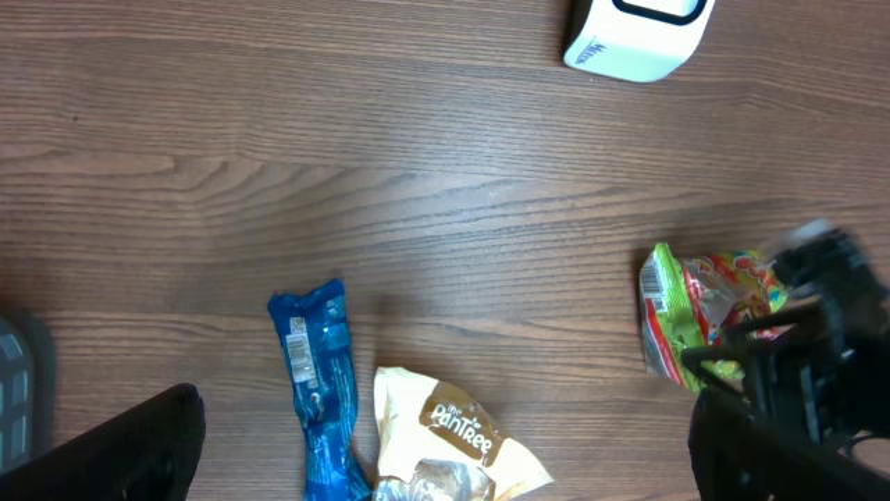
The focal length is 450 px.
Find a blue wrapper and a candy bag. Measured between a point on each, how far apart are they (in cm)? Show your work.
Blue wrapper: pixel (308, 315), depth ~ 34.7 cm
Candy bag: pixel (712, 291), depth ~ 35.9 cm
Gap in the image plane ~ 32.0 cm
Depth gap = 35.9 - 34.7 = 1.2 cm
Distance = sqrt(gap in the image plane**2 + depth gap**2) = sqrt(32.0**2 + 1.2**2) = 32.0 cm
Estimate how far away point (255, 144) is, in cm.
35.6
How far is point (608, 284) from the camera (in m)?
0.401
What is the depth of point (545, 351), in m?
0.398
